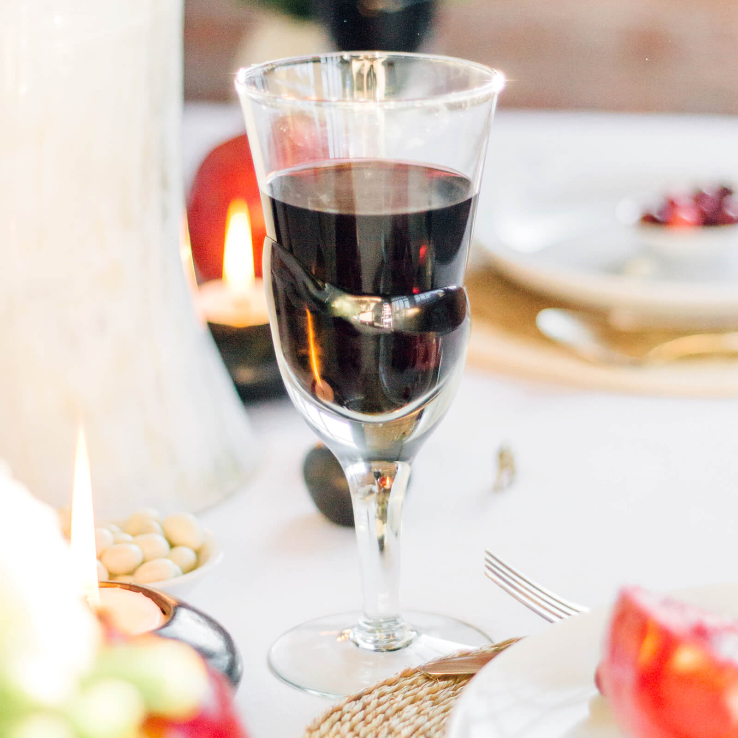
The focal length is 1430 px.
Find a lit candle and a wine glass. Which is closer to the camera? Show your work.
Lit candle: at (85, 560), depth ≈ 35.6 cm
Wine glass: at (369, 304), depth ≈ 39.4 cm
Depths: 35.6 < 39.4
Closer: lit candle
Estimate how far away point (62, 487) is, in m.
0.488
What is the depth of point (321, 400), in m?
0.405
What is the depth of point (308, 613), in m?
0.452
